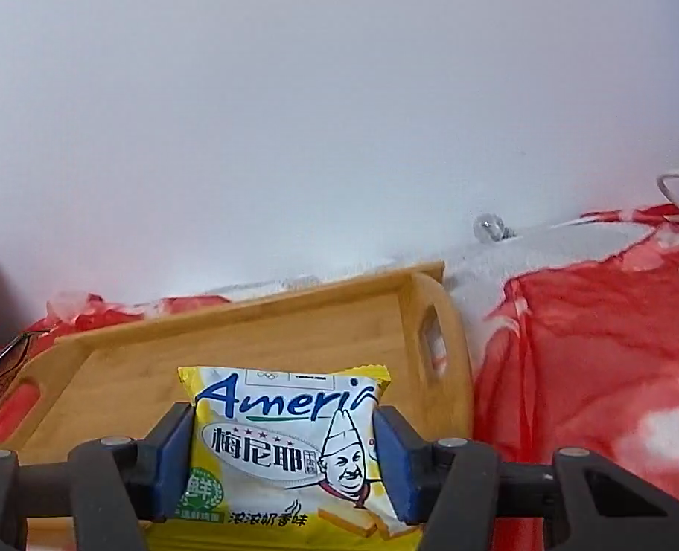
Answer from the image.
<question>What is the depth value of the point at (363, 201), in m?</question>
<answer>0.620</answer>
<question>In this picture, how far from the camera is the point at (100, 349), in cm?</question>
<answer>50.7</answer>
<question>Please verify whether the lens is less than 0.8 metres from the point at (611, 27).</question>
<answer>yes</answer>
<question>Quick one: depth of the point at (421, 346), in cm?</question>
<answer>38.8</answer>
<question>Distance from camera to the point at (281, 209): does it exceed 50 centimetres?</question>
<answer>yes</answer>
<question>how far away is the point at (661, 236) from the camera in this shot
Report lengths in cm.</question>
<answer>49.6</answer>
